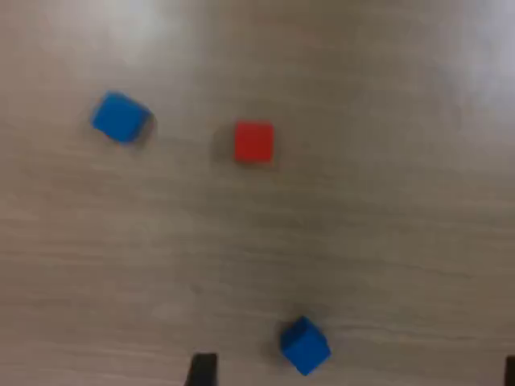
The distance between the lens and the red cube @ column 253, row 142 is 320 millimetres.
In reality, the red cube @ column 253, row 142 is 26 millimetres wide.
